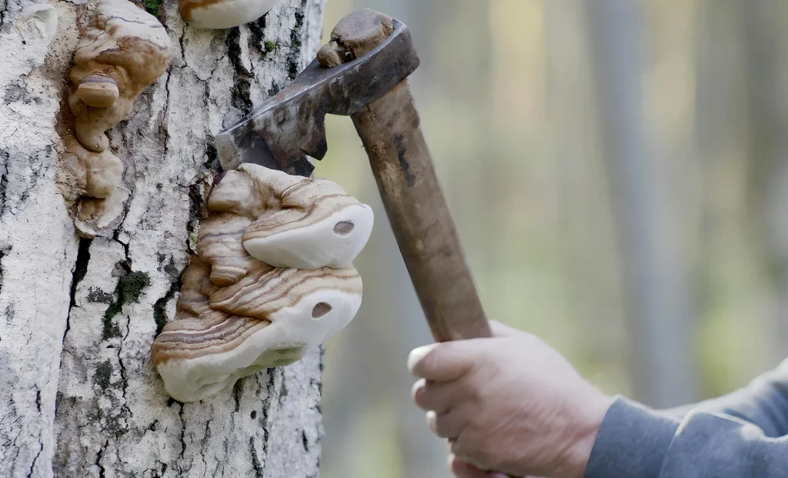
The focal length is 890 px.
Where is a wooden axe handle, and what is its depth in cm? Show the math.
Position in the image: (420, 216)
Opposite edges: (380, 98), (462, 337)
Size in pixels = sqrt((462 - 380)^2 + (337 - 98)^2) = 253 px
Real size: about 17.7 cm
Depth = focal length * real size / size in pixels = 890 * 17.7 / 253 = 62.3 cm
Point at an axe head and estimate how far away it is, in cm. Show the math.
Position in the image: (319, 98)
Opposite edges: (225, 170), (407, 28)
Size in pixels = sqrt((407 - 225)^2 + (170 - 28)^2) = 231 px
Real size: about 15.1 cm
Depth = focal length * real size / size in pixels = 890 * 15.1 / 231 = 58.2 cm
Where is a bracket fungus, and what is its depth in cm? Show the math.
Position in the image: (262, 280)
Opposite edges: (175, 399), (335, 185)
Size in pixels = sqrt((335 - 175)^2 + (399 - 185)^2) = 267 px
Real size: about 16.0 cm
Depth = focal length * real size / size in pixels = 890 * 16.0 / 267 = 53.3 cm
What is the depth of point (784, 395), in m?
0.79
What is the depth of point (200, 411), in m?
0.58
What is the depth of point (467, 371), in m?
0.65
